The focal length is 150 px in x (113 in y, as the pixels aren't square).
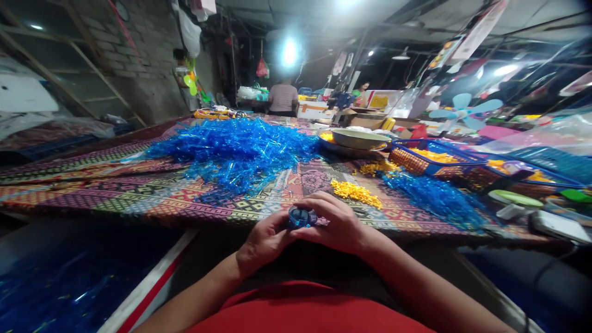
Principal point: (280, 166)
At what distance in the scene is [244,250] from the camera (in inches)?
8.90

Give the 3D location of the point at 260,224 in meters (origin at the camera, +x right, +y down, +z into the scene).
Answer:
(-0.032, 0.124, 0.235)

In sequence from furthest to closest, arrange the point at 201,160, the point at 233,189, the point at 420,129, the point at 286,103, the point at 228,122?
the point at 286,103 → the point at 420,129 → the point at 228,122 → the point at 201,160 → the point at 233,189

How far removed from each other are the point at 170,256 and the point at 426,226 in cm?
67.1

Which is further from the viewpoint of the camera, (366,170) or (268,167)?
(366,170)

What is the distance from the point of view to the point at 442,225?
15.63 inches

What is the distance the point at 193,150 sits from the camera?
0.566m

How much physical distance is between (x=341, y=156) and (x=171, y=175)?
71.6 cm

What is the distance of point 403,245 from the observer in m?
0.375

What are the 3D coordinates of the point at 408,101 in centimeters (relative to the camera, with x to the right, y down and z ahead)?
(109.1, -73.7, 124.7)

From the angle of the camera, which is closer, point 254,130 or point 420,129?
point 254,130

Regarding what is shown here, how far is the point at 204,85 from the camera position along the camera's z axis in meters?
4.061

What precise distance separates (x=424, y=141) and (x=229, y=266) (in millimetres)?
977

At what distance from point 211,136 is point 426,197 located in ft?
2.643

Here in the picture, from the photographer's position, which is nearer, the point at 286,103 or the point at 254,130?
the point at 254,130

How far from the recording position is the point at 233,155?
58.7 centimetres

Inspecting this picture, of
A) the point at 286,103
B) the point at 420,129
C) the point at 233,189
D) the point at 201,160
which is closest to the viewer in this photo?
the point at 233,189

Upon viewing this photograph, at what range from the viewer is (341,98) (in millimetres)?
1063

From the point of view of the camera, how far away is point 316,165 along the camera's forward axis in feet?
2.086

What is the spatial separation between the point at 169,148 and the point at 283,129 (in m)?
0.508

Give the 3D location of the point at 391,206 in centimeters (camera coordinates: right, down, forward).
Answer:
(33.5, 16.4, 44.2)

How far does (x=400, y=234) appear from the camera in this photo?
0.360 m

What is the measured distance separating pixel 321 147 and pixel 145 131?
95.6cm
